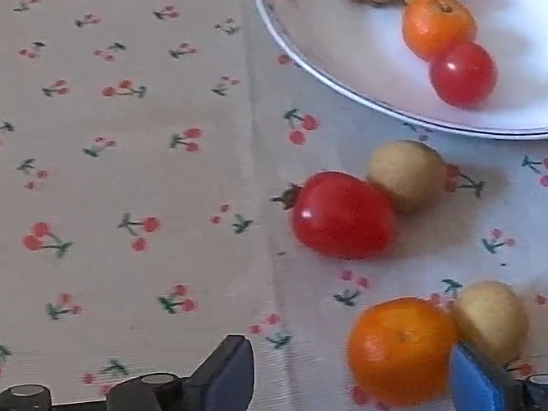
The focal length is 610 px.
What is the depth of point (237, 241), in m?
0.214
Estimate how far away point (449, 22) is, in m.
0.248
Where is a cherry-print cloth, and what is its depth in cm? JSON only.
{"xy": [36, 164], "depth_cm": 22.0}
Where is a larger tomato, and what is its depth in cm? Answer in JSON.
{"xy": [341, 215], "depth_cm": 19.8}
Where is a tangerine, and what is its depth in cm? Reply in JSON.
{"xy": [399, 342], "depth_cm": 17.2}
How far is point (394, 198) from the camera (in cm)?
21.4
